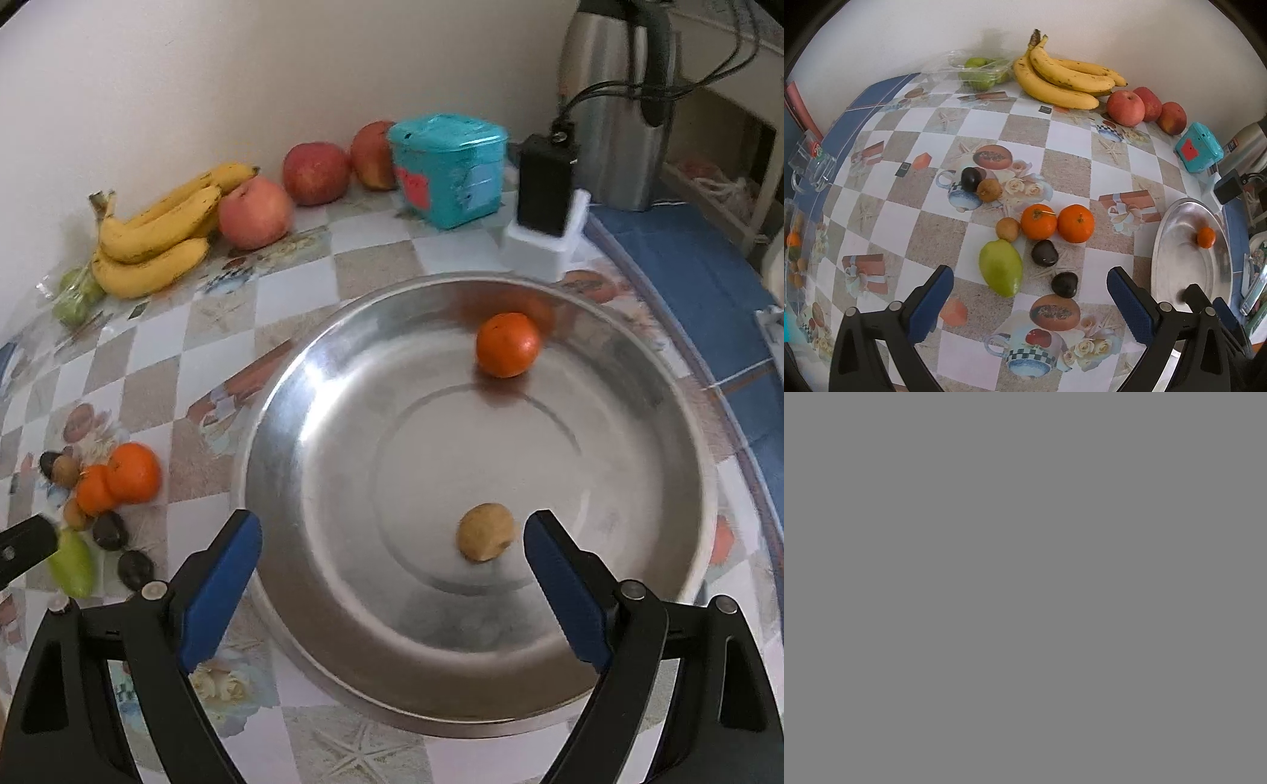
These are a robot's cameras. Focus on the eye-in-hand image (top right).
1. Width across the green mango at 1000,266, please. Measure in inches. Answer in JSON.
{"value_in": 1.5}
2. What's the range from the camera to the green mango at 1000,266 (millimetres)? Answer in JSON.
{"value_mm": 150}
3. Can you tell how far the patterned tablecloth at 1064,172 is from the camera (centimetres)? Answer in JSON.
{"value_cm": 23.1}
